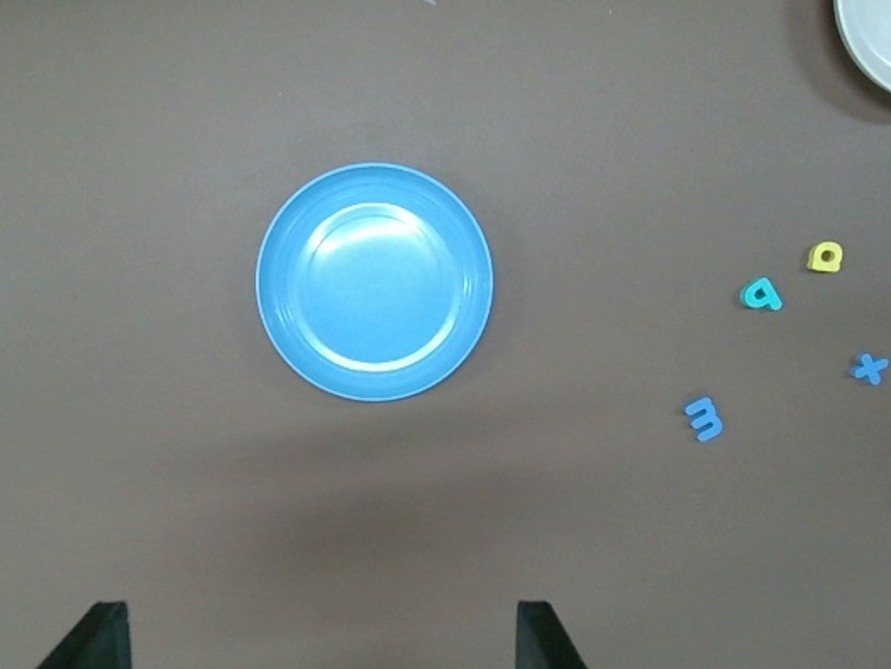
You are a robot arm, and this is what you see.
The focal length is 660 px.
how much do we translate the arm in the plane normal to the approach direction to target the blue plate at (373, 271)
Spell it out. right two centimetres, up eleven centimetres
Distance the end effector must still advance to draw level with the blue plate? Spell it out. forty-one centimetres
